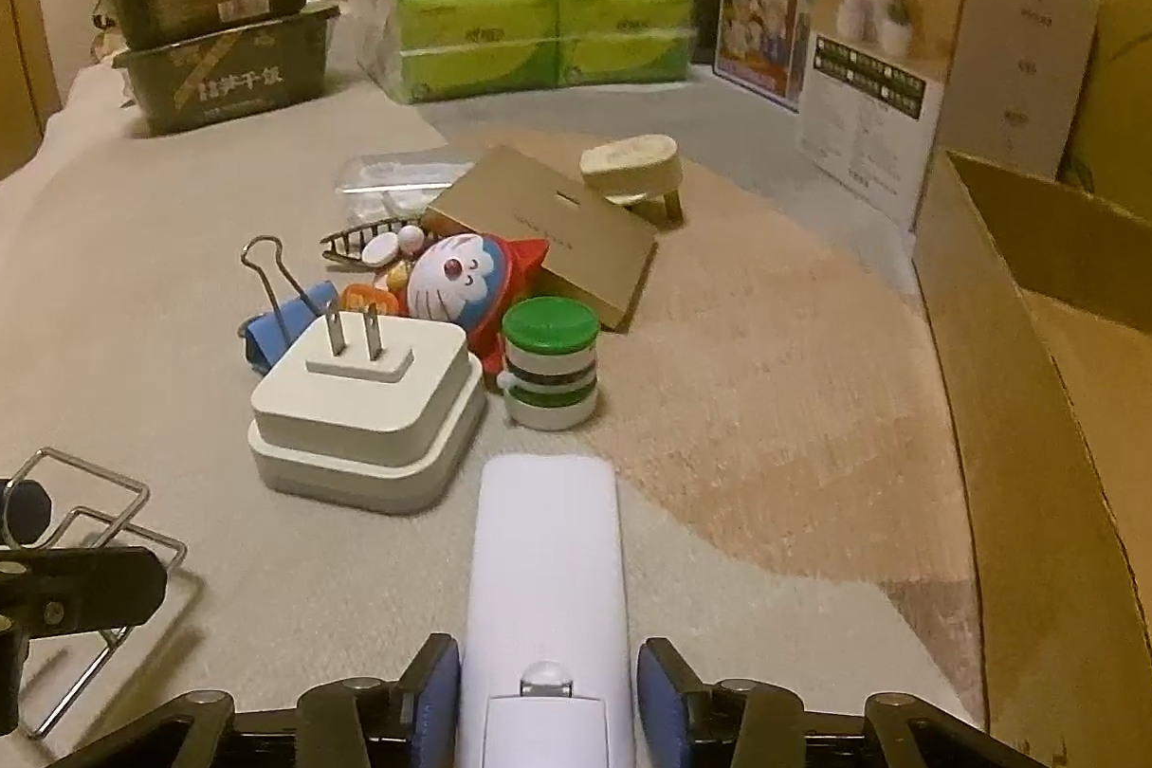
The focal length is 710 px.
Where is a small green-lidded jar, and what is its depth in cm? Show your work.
Pixel: (551, 374)
Edge pixels: (547, 431), (549, 296)
Apparent size = √((549 − 547)² + (431 − 296)²) = 135 px
Actual size ≈ 4.3 cm
Distance from the camera = focal length × actual size ÷ apparent size = 710 × 4.3 ÷ 135 = 22.6 cm
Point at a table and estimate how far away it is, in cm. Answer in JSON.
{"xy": [76, 322], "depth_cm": 27.9}
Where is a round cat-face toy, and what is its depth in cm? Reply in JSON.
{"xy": [461, 279], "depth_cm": 22.1}
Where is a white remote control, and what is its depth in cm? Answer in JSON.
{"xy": [545, 587], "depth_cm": 14.7}
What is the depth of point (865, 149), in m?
0.362
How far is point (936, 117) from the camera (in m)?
0.300
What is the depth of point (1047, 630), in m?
0.130
